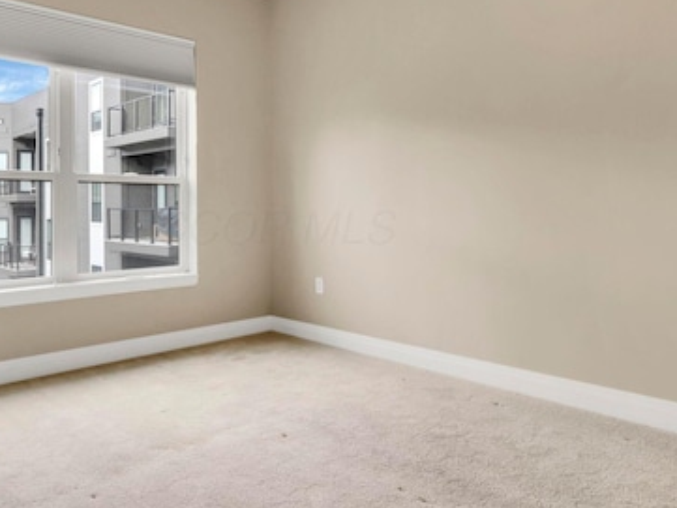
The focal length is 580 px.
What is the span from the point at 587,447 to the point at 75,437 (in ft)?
7.22

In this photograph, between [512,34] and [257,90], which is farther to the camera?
[257,90]

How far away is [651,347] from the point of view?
2881mm

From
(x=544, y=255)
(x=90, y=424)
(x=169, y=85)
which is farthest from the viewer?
(x=169, y=85)

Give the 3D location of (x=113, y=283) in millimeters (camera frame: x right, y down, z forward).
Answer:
(-1472, 194, 3650)

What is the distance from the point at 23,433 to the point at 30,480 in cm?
49

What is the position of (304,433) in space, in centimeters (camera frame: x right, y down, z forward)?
(-16, 80, 264)

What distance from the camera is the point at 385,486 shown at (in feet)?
7.18

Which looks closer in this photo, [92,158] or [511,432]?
[511,432]

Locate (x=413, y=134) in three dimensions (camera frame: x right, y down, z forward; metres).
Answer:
(0.46, -0.76, 3.69)

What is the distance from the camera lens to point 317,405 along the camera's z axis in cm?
302

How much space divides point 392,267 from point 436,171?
69 cm

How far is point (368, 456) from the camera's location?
2.44 metres

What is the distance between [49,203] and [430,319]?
2.48 metres

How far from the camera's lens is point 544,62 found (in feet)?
10.2

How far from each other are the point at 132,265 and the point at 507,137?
259 centimetres

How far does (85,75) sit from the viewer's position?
360cm

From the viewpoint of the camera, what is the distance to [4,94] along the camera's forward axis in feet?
10.7

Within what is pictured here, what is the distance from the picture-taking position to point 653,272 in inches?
112

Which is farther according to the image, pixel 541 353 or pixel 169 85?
pixel 169 85

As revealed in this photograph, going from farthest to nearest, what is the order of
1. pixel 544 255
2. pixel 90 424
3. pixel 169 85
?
pixel 169 85
pixel 544 255
pixel 90 424

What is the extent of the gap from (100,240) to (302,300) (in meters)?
1.55

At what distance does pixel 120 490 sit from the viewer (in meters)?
2.06
